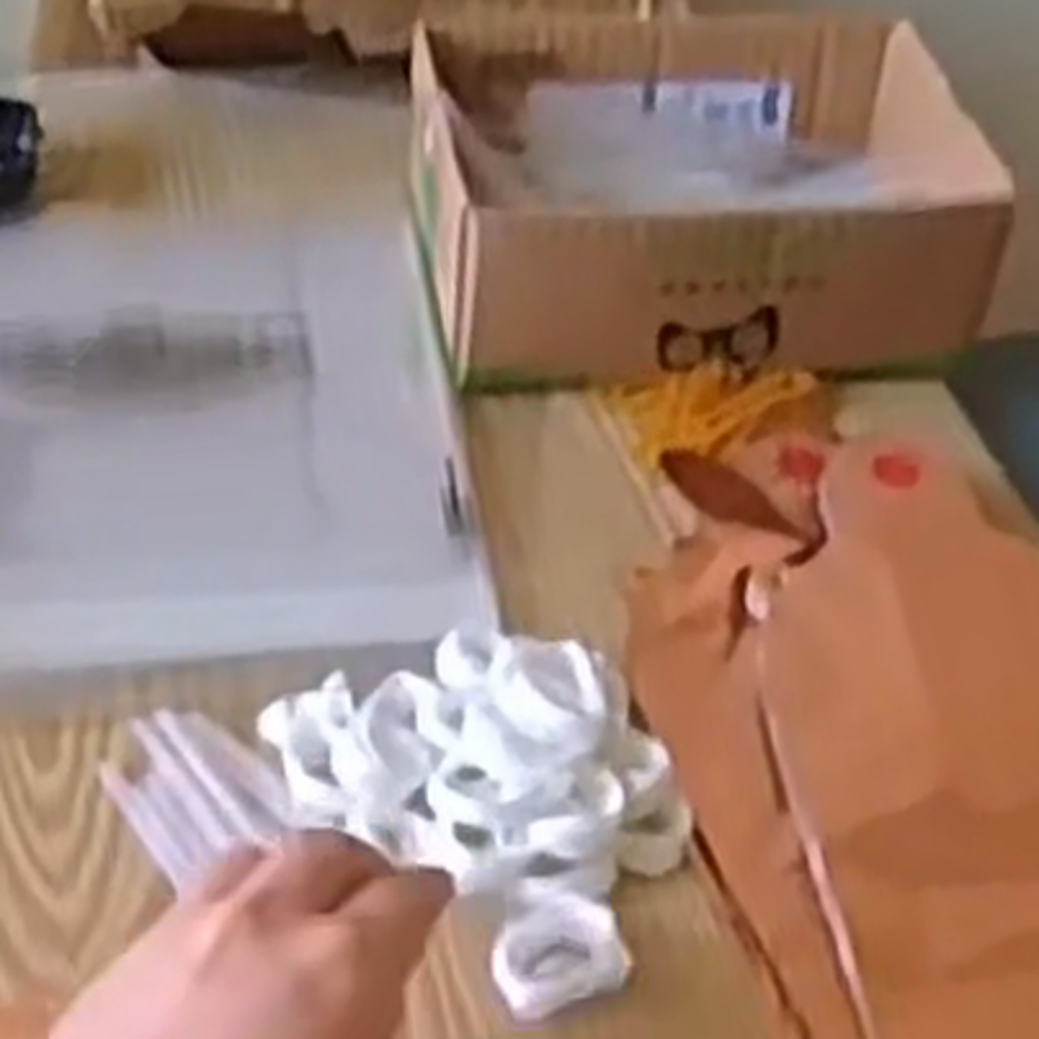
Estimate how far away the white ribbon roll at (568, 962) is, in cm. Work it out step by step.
Endpoints: (489, 957), (630, 957)
Physical span ≈ 3.6 cm
Span in pixels = 630 - 489 = 141 px
Focal length ≈ 2060 px
Depth = focal length × physical span / span in pixels = 2060 × 3.6 / 141 = 52.6 cm
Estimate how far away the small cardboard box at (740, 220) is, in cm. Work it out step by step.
Endpoints: (411, 205), (1012, 182)
Physical span ≈ 20.8 cm
Span in pixels = √((1012 - 411)² + (205 - 182)²) = 601 px
Depth = focal length × physical span / span in pixels = 2060 × 20.8 / 601 = 71.3 cm
